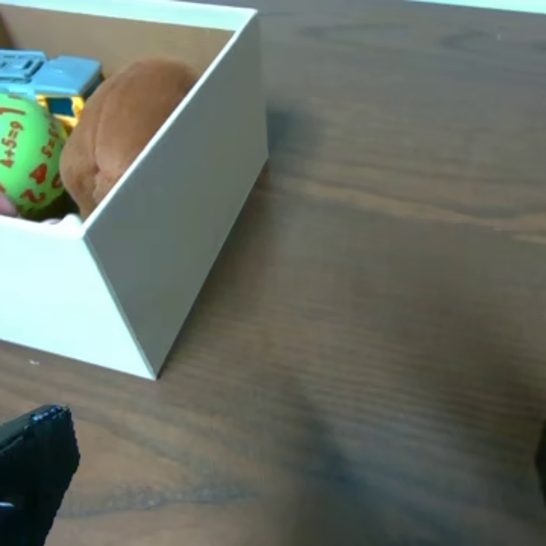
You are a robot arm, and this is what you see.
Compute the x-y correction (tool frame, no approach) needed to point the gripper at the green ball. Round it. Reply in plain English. Jog 0.16 m left and 0.03 m up.
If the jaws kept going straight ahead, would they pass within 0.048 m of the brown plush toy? No
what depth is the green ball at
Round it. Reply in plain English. It's 0.25 m away.
